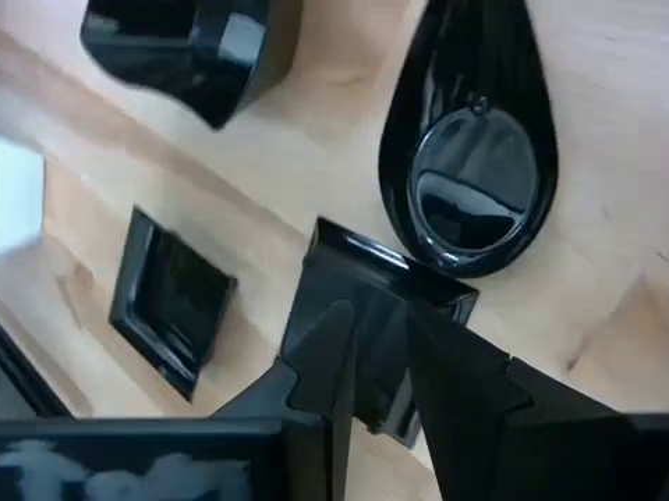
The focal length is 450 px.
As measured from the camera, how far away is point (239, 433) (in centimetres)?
3.3

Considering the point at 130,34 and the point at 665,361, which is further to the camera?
the point at 130,34

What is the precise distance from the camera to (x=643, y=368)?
11.5cm

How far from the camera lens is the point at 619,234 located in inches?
4.48

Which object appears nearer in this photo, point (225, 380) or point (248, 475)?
point (248, 475)

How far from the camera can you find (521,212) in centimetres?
11.9

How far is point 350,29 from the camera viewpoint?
0.483ft

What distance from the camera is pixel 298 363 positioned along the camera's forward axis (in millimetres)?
73

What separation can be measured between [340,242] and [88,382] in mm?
197

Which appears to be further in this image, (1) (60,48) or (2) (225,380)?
(1) (60,48)

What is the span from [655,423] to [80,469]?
0.044 metres

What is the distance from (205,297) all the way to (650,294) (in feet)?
0.509

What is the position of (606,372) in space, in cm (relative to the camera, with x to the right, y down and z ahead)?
(7.3, 3.3, 11.9)

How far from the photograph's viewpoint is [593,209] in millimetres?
116

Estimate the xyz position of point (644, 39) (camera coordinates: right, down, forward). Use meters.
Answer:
(0.075, -0.051, 0.106)

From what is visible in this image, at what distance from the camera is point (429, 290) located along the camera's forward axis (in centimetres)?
13.8

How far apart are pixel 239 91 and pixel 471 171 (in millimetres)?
74
